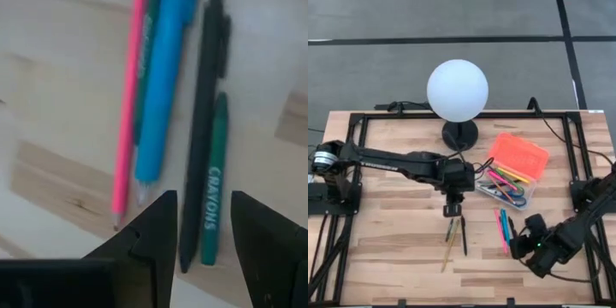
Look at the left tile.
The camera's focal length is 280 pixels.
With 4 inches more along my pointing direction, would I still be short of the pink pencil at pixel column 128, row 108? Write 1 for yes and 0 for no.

0

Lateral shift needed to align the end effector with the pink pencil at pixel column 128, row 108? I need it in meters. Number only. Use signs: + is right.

-0.037

